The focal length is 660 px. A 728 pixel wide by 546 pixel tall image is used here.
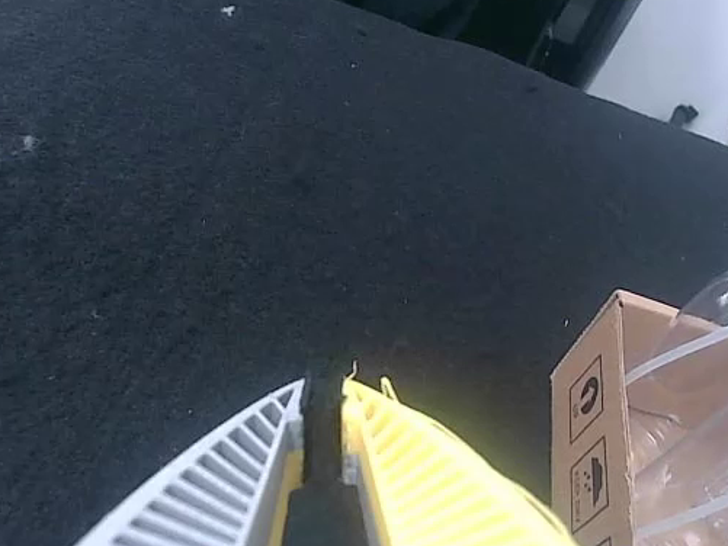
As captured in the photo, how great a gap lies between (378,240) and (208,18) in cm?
17.5

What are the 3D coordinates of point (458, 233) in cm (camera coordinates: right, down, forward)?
(4.5, -1.9, 31.3)

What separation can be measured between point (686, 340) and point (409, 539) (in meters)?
0.132

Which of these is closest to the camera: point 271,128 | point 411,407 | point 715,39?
point 411,407

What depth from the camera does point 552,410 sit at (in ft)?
0.837

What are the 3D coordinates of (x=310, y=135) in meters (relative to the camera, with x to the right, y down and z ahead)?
(-0.027, -0.069, 0.331)

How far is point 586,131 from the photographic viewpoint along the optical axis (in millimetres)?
403

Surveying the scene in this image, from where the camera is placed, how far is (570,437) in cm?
22.7

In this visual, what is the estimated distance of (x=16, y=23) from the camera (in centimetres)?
32.5

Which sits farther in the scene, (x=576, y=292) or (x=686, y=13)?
(x=686, y=13)

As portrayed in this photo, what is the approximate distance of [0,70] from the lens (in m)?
0.302

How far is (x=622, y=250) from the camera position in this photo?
1.105ft

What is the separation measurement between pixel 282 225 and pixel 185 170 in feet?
0.164

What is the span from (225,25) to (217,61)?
3.6 cm

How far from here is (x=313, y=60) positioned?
0.373 meters

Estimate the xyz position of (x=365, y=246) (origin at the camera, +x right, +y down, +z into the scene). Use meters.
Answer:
(0.001, -0.012, 0.292)

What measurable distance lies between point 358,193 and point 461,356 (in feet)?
0.313

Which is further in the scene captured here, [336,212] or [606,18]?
[606,18]

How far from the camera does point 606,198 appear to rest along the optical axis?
364mm

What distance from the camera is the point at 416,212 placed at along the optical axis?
0.314 metres

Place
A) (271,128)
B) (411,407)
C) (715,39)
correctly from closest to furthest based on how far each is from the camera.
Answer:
(411,407)
(271,128)
(715,39)

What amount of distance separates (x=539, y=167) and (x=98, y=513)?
277mm

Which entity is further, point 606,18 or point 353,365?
point 606,18
